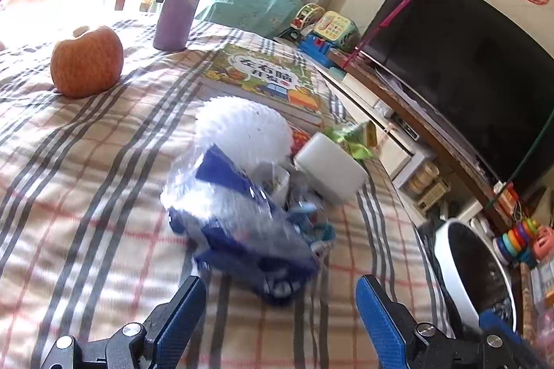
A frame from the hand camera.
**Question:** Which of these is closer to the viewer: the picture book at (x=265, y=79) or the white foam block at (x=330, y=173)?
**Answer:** the white foam block

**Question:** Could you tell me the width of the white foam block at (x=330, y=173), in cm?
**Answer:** around 5.0 centimeters

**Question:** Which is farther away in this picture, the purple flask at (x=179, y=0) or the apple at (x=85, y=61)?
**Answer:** the purple flask

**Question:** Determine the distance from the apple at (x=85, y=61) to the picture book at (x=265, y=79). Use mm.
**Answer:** around 238 millimeters

